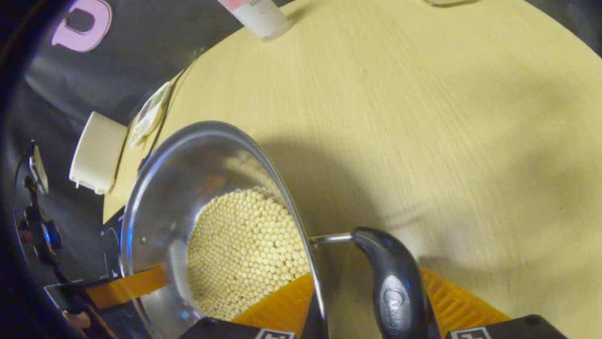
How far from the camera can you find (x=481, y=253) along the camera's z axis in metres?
0.109

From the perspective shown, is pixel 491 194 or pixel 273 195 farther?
pixel 273 195

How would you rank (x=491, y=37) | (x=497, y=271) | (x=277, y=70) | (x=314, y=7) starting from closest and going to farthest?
1. (x=497, y=271)
2. (x=491, y=37)
3. (x=277, y=70)
4. (x=314, y=7)

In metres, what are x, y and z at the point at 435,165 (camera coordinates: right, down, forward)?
(0.092, -0.003, 0.148)

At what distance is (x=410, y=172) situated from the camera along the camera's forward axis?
158 mm

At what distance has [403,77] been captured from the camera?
191 millimetres

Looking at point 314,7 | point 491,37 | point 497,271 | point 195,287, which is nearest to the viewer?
point 497,271

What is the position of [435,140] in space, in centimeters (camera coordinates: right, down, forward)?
(9.6, -2.5, 15.4)

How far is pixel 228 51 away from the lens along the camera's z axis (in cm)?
44.7

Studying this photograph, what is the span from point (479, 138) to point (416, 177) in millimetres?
57

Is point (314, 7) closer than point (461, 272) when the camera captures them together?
No

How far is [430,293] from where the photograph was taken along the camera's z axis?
0.089 m

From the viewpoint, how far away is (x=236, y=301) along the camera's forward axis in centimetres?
19.5

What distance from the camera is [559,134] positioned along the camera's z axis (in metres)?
0.095

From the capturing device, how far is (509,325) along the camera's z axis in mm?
43

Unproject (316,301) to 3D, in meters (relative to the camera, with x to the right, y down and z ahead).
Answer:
(0.003, 0.071, 0.100)

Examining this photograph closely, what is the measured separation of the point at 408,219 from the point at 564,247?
114 millimetres

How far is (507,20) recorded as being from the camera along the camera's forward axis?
0.476 feet

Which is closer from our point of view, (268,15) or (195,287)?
(195,287)

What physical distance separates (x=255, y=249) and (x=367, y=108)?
17.1cm

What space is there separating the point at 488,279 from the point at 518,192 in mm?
68

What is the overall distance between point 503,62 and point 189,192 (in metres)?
0.340

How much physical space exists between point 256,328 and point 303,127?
0.198 metres
